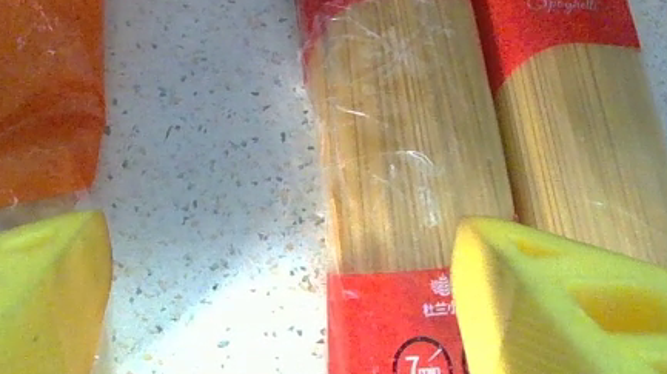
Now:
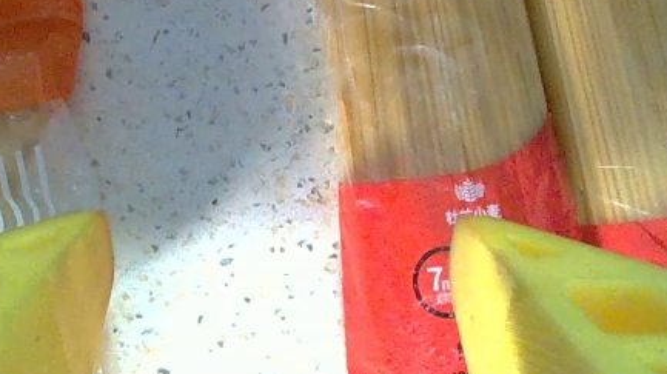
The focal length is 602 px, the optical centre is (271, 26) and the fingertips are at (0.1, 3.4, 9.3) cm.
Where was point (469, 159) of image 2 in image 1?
[444, 257]
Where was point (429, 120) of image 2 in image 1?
[409, 219]
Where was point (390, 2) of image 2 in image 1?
[377, 111]
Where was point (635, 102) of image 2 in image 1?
[592, 207]
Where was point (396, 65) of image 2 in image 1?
[382, 168]
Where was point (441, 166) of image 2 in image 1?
[419, 262]
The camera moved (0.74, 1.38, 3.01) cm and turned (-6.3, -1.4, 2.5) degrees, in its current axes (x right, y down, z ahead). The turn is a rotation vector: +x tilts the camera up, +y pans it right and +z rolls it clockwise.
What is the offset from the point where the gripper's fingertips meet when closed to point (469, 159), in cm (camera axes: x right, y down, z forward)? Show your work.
Match in image 1: (444, 257)
Lens distortion: small
With the camera's turn undone = (444, 257) rotated by (6.3, 1.4, -2.5) degrees = (462, 178)
Parallax in y = 178 - 159 = 19 px
Pixels from centre = 178 - 26 = 152 px
Depth = (focal length * move down - pixels from centre * move ahead) / parallax = (602 * 1.38 - 152 * 3.01) / 19 = (830.76 - 457.52) / 19 = 373.24 / 19 = 19.6 cm
Right of the camera = (x - centre x) * depth / focal length = (469 - 271) * 19.6 / 602 = 6.4 cm
Down from the camera = (y - centre y) * depth / focal length = (159 - 26) * 19.6 / 602 = 4.3 cm
From the fingertips = (right, down, depth) - fingertips = (6.4, 4.3, 19.6) - (0.1, 3.4, 9.3) = (6.3, 0.9, 10.3) cm
Would the fingertips close on that exact spot? no
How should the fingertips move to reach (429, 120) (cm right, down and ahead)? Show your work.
Match in image 1: (409, 219)
Lens distortion: small
With the camera's turn undone = (409, 219) rotated by (6.3, 1.4, -2.5) degrees = (427, 143)
Parallax in y = 143 - 120 = 23 px
Pixels from centre = 143 - 26 = 117 px
Depth = (focal length * move down - pixels from centre * move ahead) / parallax = (602 * 1.38 - 117 * 3.01) / 23 = (830.76 - 352.17) / 23 = 478.59 / 23 = 20.8 cm
Right of the camera = (x - centre x) * depth / focal length = (429 - 271) * 20.8 / 602 = 5.5 cm
Down from the camera = (y - centre y) * depth / focal length = (120 - 26) * 20.8 / 602 = 3.2 cm
From the fingertips = (right, down, depth) - fingertips = (5.5, 3.2, 20.8) - (0.1, 3.4, 9.3) = (5.4, -0.2, 11.5) cm
Would the fingertips close on that exact spot? no
